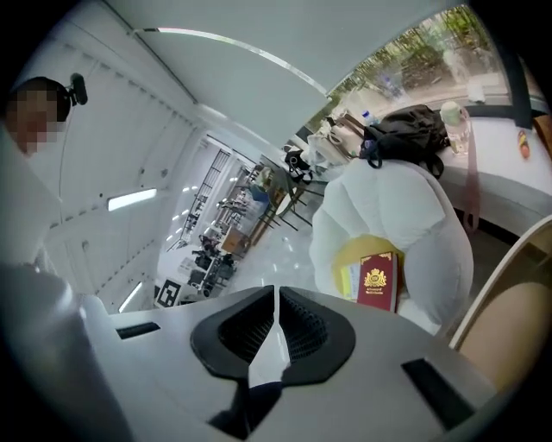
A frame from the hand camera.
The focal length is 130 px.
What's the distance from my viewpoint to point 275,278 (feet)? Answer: Approximately 5.7 feet
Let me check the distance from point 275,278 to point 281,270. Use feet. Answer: Approximately 0.5 feet
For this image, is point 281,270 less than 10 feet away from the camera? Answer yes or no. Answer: Yes
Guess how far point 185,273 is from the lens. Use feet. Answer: Approximately 12.9 feet
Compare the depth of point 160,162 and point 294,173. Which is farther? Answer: Point 160,162
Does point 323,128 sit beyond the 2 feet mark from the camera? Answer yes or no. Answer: Yes
